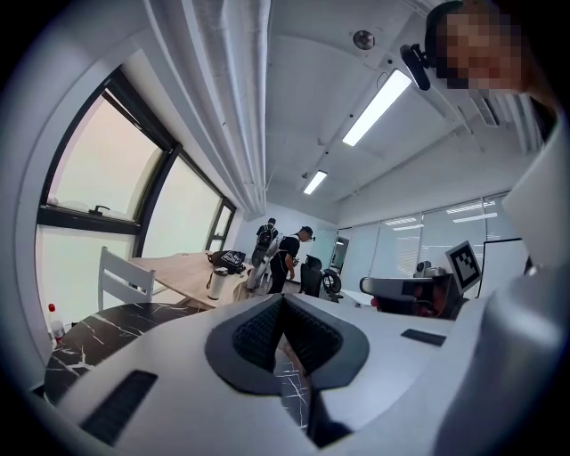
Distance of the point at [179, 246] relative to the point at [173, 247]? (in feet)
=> 0.5
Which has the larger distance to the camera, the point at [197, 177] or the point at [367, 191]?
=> point at [367, 191]
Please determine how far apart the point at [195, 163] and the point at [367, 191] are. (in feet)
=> 13.3
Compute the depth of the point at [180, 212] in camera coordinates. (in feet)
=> 4.9
